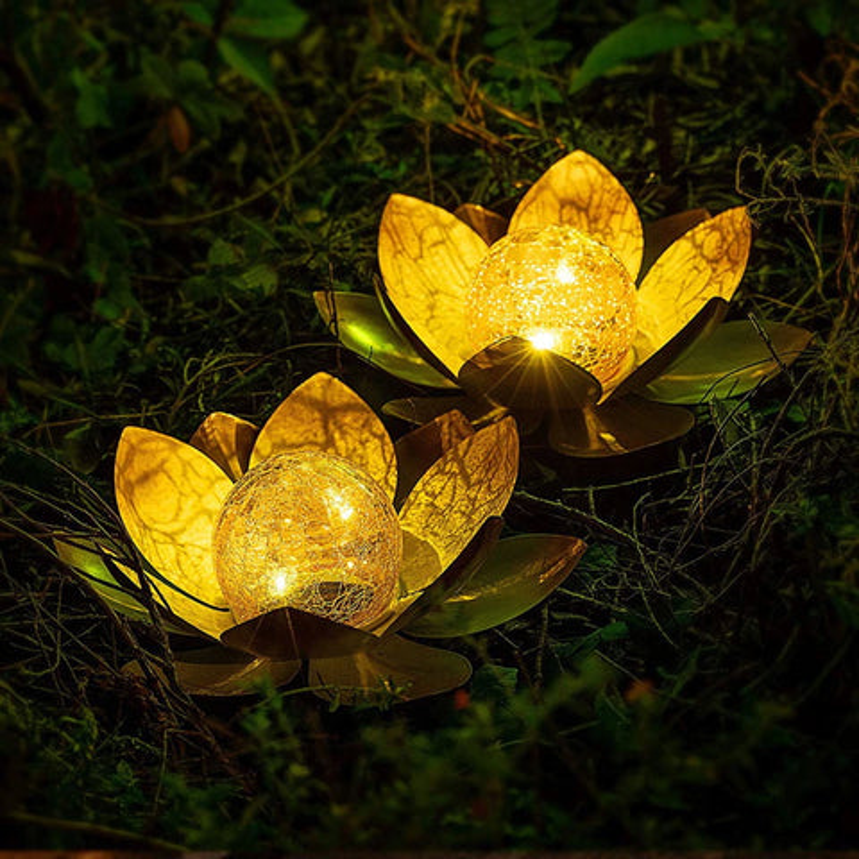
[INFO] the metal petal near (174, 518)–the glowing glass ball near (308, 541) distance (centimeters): 7.9
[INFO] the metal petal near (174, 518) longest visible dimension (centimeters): 9.2
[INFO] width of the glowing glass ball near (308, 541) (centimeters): 7.8
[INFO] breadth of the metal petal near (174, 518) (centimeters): 4.9
